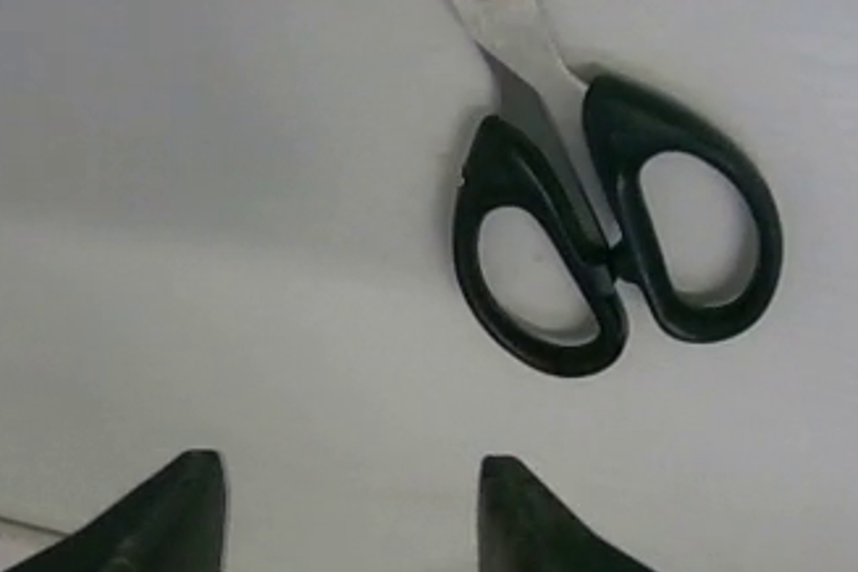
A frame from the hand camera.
Need the left-right offset of the black-handled scissors at pixel (518, 163) wrt the fingertips.

The TCP must translate sideways to align with the black-handled scissors at pixel (518, 163), by 31 mm right.

Along the line the hand is pointing, how far ahead of the fingertips does the black-handled scissors at pixel (518, 163) lie?

Along where the gripper points, the separation between its tips and the black-handled scissors at pixel (518, 163) is 70 mm.

